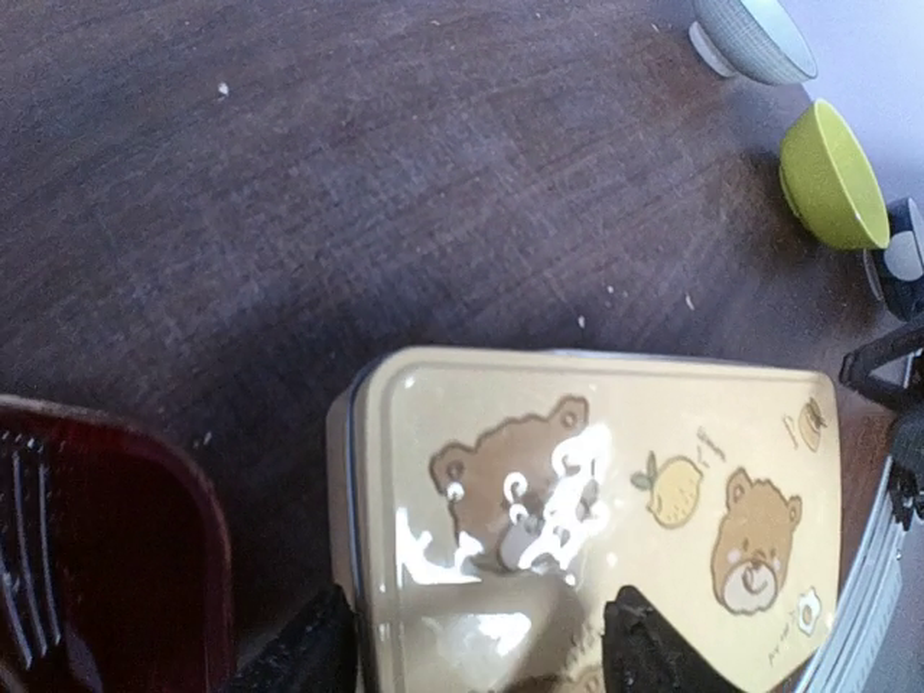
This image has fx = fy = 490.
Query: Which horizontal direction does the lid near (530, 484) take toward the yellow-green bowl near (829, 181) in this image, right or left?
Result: right
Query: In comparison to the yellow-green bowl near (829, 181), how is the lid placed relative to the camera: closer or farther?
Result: closer
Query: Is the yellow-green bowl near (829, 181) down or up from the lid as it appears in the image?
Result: up
